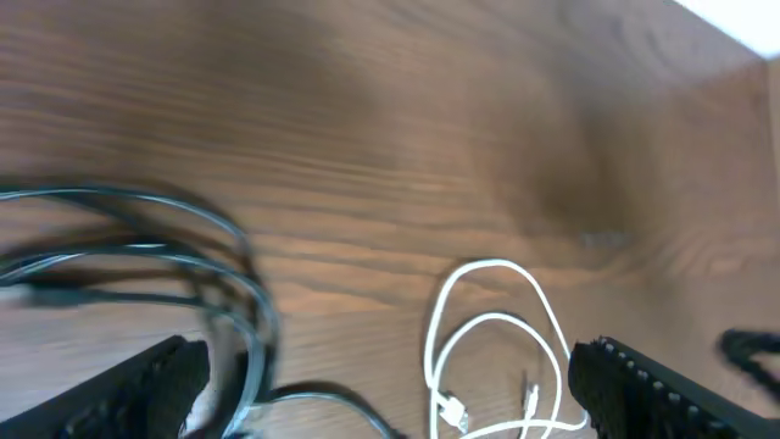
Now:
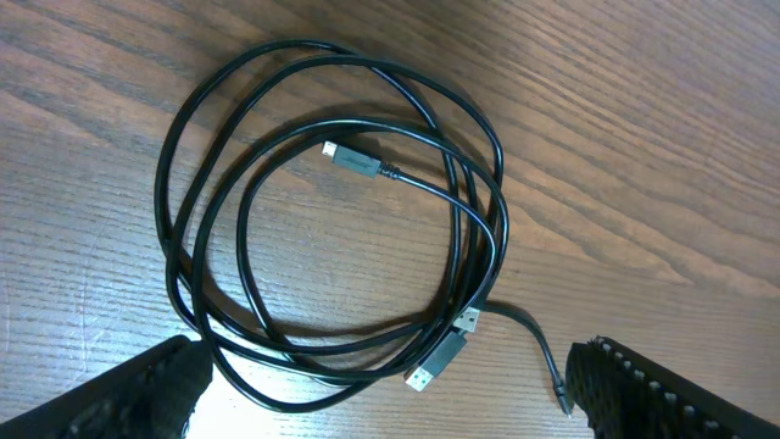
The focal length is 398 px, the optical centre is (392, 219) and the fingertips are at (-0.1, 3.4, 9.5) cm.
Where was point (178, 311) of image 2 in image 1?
out of view
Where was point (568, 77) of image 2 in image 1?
[297, 144]
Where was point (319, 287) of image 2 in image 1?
out of view
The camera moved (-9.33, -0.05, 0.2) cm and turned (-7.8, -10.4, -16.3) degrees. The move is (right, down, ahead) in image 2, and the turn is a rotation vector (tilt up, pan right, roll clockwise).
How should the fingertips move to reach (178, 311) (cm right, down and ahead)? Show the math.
Match in image 1: out of view, so can't triangulate
Estimated depth ≈ 16.4 cm
Right of the camera = (x - centre x) × depth / focal length = (178 - 392) × 16.4 / 398 = -8.8 cm
Down from the camera = (y - centre y) × depth / focal length = (311 - 219) × 16.4 / 398 = 3.8 cm
Offset = (right, down, depth) - fingertips = (-8.8, 3.8, 16.4) - (-0.1, 3.4, 9.5) = (-8.7, 0.4, 6.9) cm
Is that point where the fingertips would close? no
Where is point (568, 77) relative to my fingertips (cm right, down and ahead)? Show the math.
Match in image 1: (297, 144)
Lens distortion: small
Corrected for the turn = (297, 144) rotated by (7.8, 10.4, 16.3) degrees = (401, 75)
Shift in x = 401 - 568 = -167 px
Pixels from centre = 401 - 392 = 9 px
Depth = (focal length × move right - pixels from centre × move ahead) / shift = (398 × (-9.33) - 9 × 0.2) / (-167) = (-3713.34 - 1.8) / (-167) = -3715.14 / (-167) = 22.2 cm
Right of the camera = (x - centre x) × depth / focal length = (568 - 392) × 22.2 / 398 = 9.8 cm
Down from the camera = (y - centre y) × depth / focal length = (77 - 219) × 22.2 / 398 = -7.9 cm
Offset = (right, down, depth) - fingertips = (9.8, -7.9, 22.2) - (-0.1, 3.4, 9.5) = (9.9, -11.3, 12.7) cm
Is that point where the fingertips would close? no
